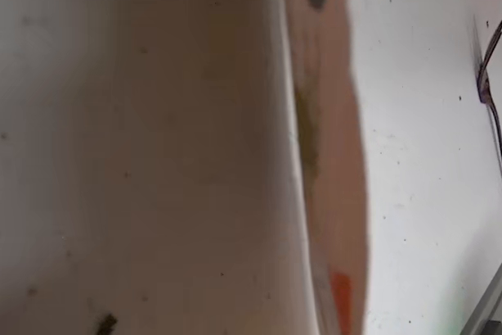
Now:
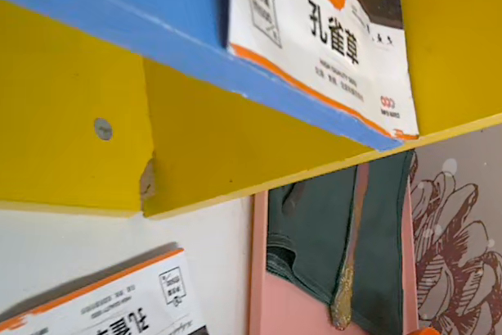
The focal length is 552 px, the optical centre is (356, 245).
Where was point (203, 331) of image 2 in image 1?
out of view
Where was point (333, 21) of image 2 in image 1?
out of view
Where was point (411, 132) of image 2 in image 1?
out of view
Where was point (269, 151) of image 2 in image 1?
out of view
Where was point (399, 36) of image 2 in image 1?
out of view
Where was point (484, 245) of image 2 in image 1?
out of view
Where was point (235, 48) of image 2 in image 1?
out of view
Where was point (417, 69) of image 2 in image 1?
out of view
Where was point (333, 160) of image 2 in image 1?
out of view
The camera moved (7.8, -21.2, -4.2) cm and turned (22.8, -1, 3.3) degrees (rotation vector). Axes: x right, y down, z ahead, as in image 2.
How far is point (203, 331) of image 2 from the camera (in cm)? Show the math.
In image 1: out of view, so can't triangulate
Depth ~ 30.4 cm
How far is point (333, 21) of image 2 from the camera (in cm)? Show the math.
In image 1: out of view, so can't triangulate
Depth ~ 16.8 cm
